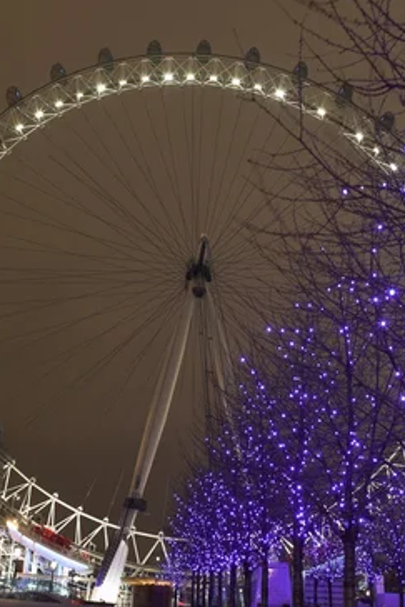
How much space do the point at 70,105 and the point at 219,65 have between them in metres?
9.36

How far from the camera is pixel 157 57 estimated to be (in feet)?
162

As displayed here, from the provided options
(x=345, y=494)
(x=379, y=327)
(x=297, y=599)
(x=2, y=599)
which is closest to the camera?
(x=379, y=327)

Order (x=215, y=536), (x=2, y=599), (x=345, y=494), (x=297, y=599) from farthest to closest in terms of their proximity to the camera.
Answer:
(x=2, y=599) > (x=215, y=536) > (x=297, y=599) > (x=345, y=494)

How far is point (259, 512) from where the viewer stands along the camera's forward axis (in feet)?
96.0

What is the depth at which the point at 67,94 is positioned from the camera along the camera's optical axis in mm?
49788

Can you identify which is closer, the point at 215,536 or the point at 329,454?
the point at 329,454

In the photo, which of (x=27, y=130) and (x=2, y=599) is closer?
(x=27, y=130)

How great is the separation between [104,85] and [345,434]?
3625cm

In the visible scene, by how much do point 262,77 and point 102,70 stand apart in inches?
382

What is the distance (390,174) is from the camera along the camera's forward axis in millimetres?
9496

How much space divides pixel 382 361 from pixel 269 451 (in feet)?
18.7

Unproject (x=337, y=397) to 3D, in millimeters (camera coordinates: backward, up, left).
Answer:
(-19608, -2255, -3232)

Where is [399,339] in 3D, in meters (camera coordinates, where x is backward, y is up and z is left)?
(-11.14, -0.49, -2.67)

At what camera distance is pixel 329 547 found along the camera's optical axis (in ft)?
206

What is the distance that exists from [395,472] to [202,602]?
4185 cm

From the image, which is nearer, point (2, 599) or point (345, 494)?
point (345, 494)

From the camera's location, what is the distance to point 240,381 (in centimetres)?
3346

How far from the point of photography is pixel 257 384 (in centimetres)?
2608

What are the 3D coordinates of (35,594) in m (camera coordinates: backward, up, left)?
(-77.88, -27.93, 16.01)

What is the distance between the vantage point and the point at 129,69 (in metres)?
49.6

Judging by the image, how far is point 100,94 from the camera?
49675 mm

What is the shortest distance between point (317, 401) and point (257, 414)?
763cm
